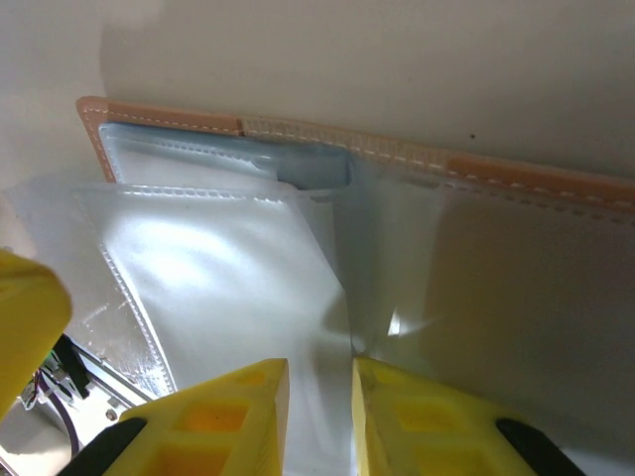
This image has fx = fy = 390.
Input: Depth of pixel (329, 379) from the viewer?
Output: 10.0 cm
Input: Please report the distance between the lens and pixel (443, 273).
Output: 7.2 cm
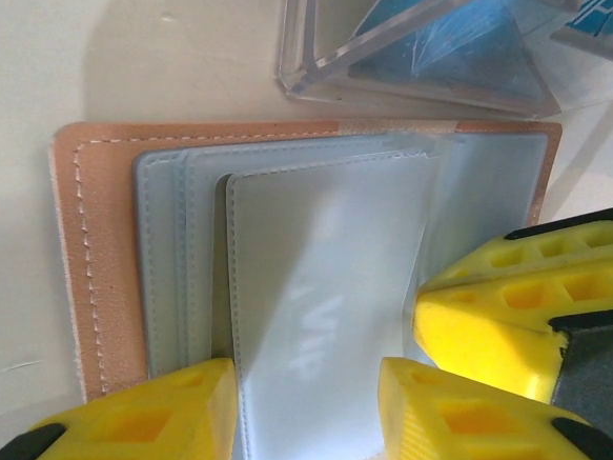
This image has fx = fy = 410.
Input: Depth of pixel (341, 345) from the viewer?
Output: 11.3 cm
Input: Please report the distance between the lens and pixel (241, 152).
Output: 8.1 cm
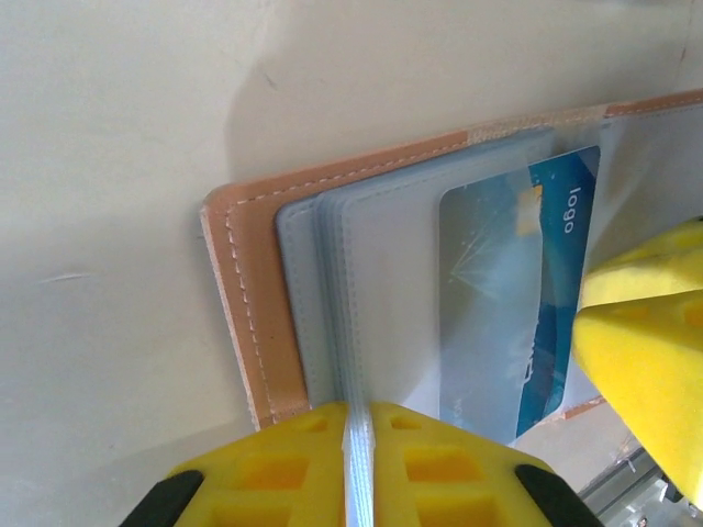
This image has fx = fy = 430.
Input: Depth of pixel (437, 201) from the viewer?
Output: 8.4 cm
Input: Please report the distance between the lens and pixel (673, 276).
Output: 10.6 cm
